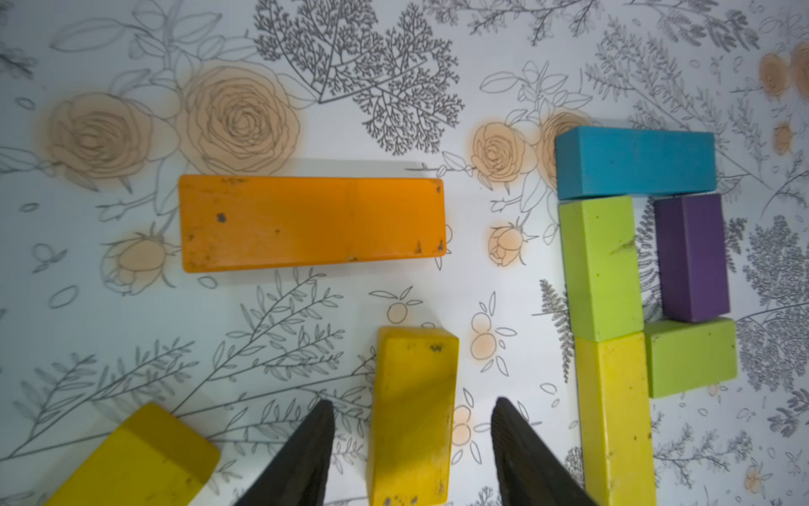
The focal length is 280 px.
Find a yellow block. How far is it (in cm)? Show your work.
Location: (413, 380)
Edges: (371, 414), (453, 420)
Size in the image = √((453 - 371)² + (420 - 414)²) = 82 px
True size ≈ 3.2 cm
Depth = focal length · true size / size in the image = 280 · 3.2 / 82 = 10.9 cm
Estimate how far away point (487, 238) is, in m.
0.129
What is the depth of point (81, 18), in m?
0.091
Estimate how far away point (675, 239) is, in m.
0.148
